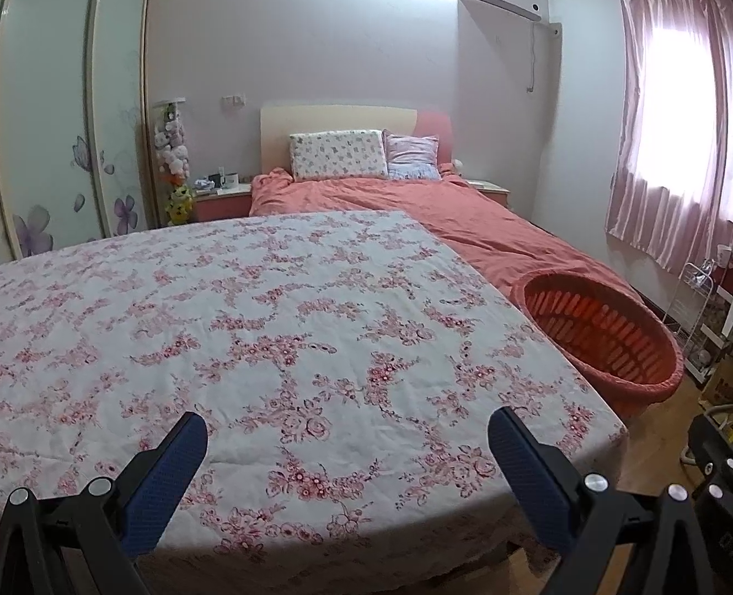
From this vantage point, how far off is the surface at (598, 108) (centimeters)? 212.5
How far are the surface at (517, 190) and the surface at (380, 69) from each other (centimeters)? 177.3
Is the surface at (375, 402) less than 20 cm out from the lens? no
